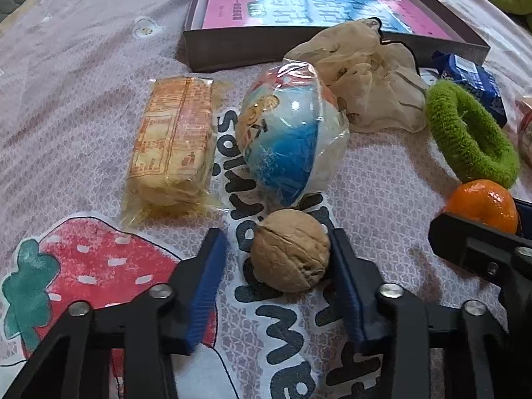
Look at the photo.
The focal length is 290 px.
The vector from the box @ (253, 47) to the walnut @ (289, 250) has a length of 16 centimetres.
Comparing the walnut and the box, the smaller distance from the camera belongs to the walnut.
From the image, the width of the walnut is estimated at 3 centimetres.
